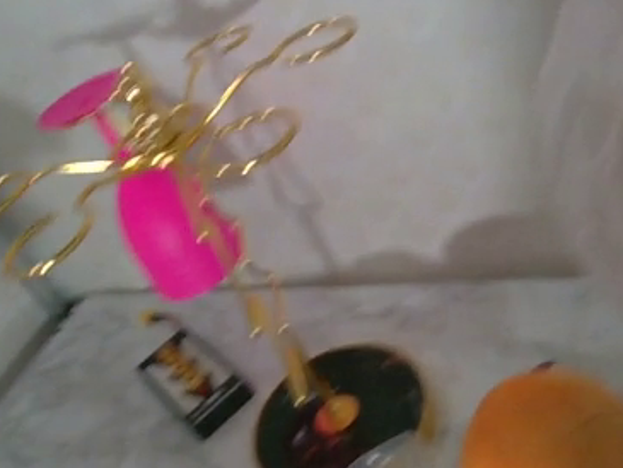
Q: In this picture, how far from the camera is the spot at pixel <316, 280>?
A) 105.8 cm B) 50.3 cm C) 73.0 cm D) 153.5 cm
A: C) 73.0 cm
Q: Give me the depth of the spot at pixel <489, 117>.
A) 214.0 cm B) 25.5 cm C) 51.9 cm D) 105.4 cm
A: C) 51.9 cm
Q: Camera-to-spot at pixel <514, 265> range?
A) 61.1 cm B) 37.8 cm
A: A) 61.1 cm
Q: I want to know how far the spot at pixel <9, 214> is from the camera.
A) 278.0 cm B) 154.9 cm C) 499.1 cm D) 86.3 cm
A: D) 86.3 cm
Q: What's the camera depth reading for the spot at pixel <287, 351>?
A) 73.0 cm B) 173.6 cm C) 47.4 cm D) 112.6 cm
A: C) 47.4 cm
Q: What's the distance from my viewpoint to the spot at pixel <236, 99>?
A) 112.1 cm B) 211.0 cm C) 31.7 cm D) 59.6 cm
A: D) 59.6 cm
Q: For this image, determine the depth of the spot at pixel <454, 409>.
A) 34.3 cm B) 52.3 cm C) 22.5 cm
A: B) 52.3 cm
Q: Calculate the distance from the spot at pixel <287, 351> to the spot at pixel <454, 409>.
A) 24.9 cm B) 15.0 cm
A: B) 15.0 cm
